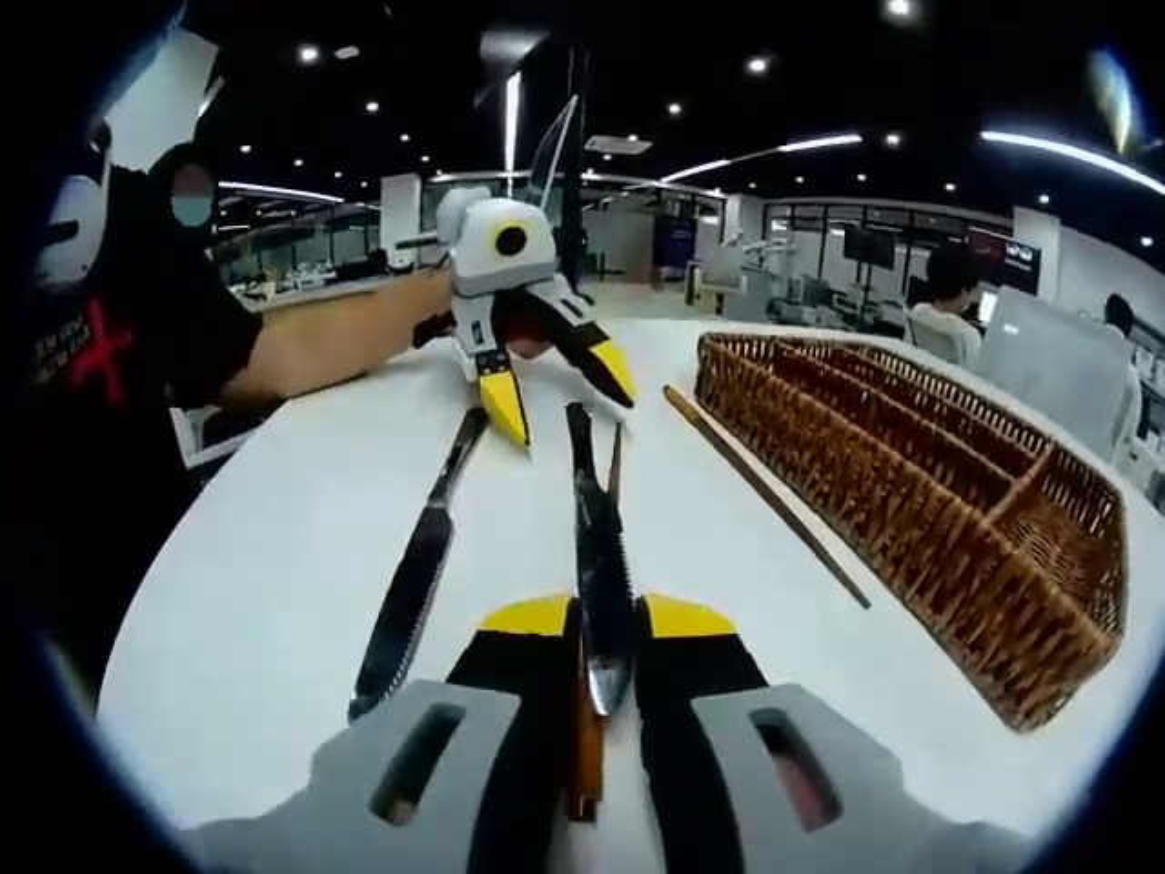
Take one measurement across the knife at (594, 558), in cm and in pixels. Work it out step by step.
Real span ≈ 1.9 cm
Opposite edges: (577, 560), (624, 555)
Apparent span = sqrt((624 - 577)^2 + (560 - 555)^2) = 47 px
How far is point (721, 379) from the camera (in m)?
0.27
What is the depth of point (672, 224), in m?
5.22
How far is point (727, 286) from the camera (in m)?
3.97
